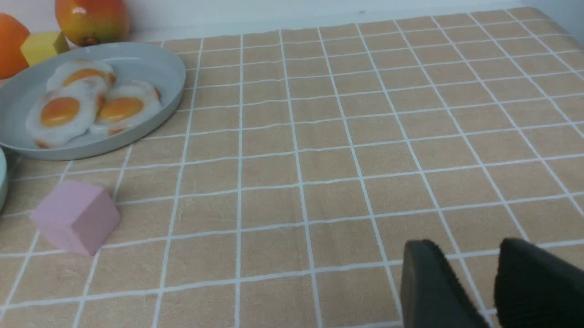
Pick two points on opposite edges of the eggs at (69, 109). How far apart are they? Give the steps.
Actual span ~ 8.2 cm
Opposite edges: (29, 133), (107, 88)
Apparent span = sqrt((107 - 29)**2 + (133 - 88)**2) = 90 px
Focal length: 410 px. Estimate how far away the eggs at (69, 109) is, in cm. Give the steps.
Distance from the camera = focal length * actual span / apparent span = 410 * 8.2 / 90 = 37.4 cm
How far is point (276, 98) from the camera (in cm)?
41.1
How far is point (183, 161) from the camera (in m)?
0.349
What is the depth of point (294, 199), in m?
0.310
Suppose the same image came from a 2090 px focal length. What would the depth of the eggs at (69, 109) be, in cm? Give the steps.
Distance from the camera = focal length * actual span / apparent span = 2090 * 8.2 / 90 = 190.4 cm
